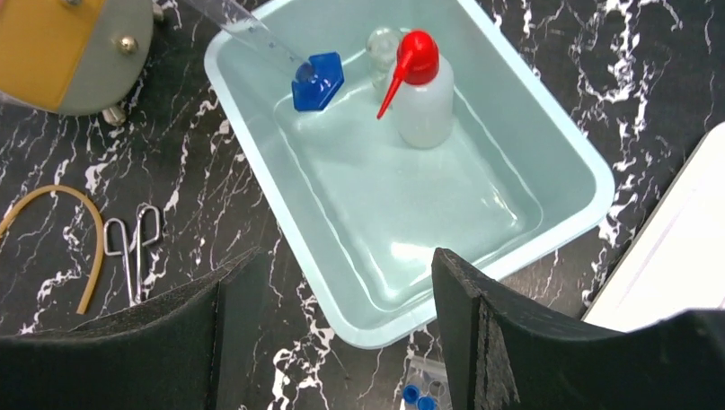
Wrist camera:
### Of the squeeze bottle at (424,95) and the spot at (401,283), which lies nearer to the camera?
the squeeze bottle at (424,95)

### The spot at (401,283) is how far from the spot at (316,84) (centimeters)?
roughly 20.9 cm

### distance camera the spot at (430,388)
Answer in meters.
roughly 0.369 m

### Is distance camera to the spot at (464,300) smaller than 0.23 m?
yep

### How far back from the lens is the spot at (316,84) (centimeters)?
roughly 31.9 cm

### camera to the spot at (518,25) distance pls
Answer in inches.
roughly 17.6 in

